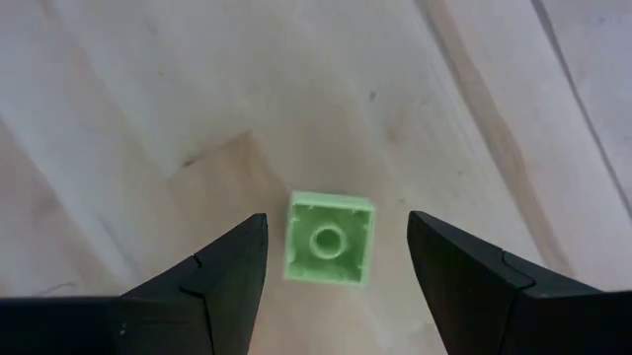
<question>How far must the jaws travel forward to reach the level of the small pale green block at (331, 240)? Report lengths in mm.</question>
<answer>13 millimeters ahead.</answer>
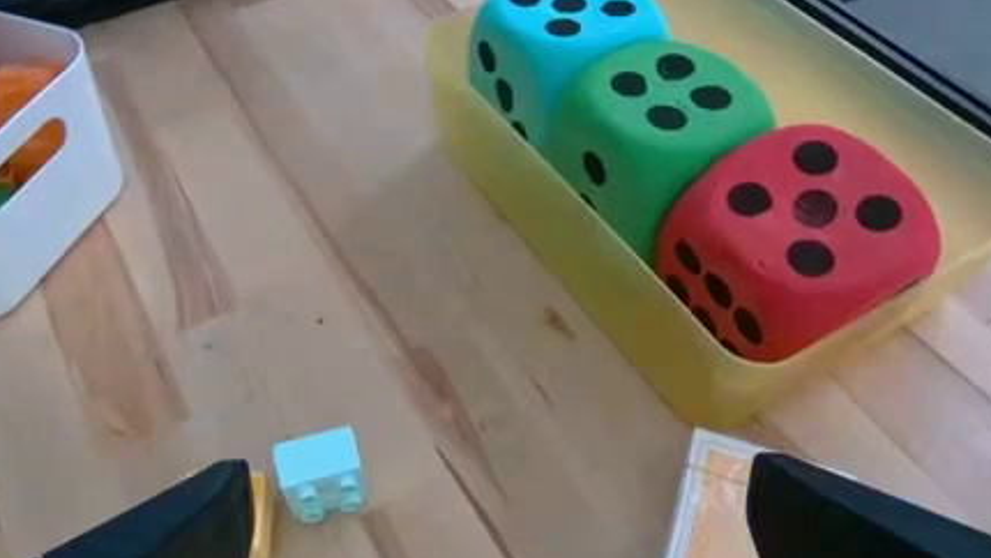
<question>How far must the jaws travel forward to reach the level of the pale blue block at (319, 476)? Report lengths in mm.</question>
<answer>157 millimeters ahead.</answer>
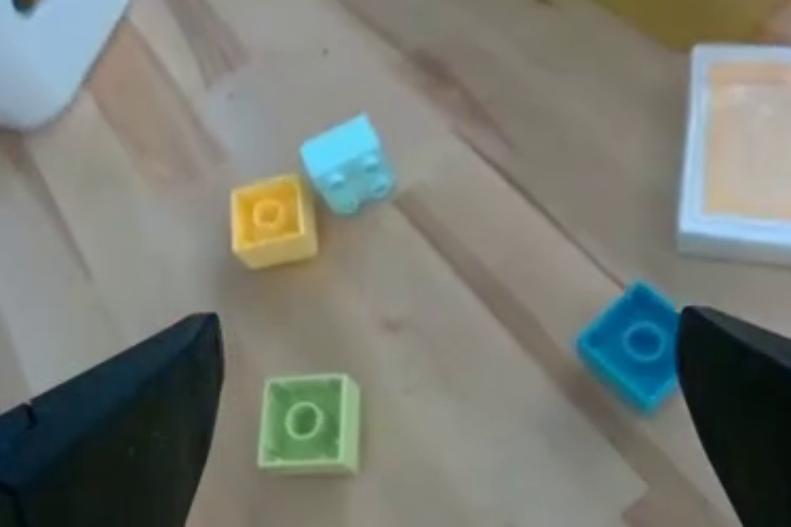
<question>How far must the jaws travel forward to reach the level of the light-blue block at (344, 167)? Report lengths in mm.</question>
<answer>182 millimeters ahead.</answer>
